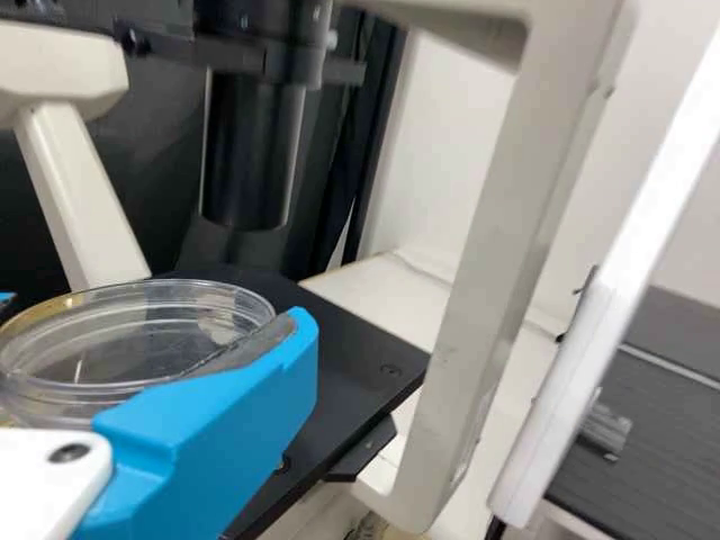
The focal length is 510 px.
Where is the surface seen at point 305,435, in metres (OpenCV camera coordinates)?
(-0.026, 0.080, 0.243)

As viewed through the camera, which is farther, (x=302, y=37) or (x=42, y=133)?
(x=42, y=133)

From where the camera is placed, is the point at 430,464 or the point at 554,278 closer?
the point at 430,464

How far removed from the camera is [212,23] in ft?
0.660

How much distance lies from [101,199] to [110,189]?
0.040ft

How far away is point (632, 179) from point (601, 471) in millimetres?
627

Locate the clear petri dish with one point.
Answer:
(125,372)

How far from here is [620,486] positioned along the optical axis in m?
0.295

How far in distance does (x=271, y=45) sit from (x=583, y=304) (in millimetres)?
174

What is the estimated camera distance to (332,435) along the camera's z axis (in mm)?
248

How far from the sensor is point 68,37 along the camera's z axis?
328 mm

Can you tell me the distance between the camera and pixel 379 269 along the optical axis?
927 mm

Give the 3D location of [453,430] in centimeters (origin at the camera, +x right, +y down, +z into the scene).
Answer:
(3.8, 6.4, 20.3)

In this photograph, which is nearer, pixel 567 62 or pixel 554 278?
pixel 567 62

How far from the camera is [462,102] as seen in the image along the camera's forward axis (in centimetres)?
92.0

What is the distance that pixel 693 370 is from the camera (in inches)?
18.27

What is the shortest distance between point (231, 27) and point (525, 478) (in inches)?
9.25

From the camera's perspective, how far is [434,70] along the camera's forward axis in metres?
0.938
